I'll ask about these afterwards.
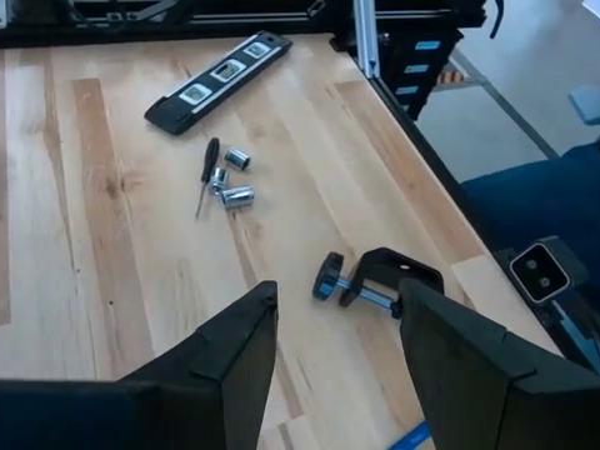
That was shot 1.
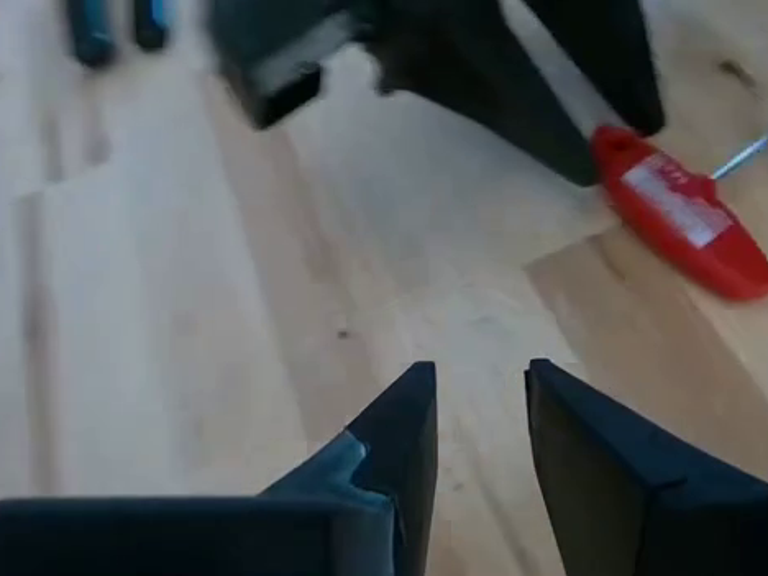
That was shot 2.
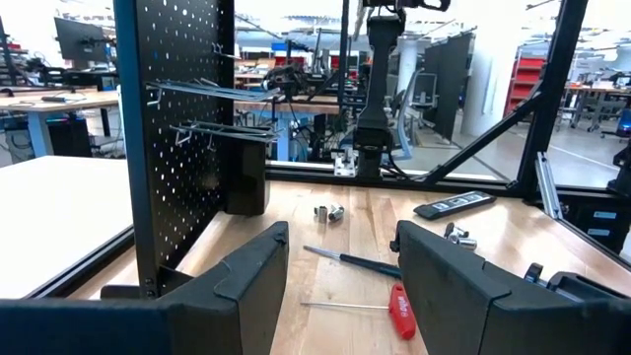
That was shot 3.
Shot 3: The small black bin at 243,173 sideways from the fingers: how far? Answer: Left 5.0 inches.
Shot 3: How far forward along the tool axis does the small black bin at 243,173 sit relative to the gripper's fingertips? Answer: About 14.8 inches.
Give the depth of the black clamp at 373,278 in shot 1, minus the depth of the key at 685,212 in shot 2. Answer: 6.4 inches.
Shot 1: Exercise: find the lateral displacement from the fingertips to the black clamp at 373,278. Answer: Right 1.7 inches.
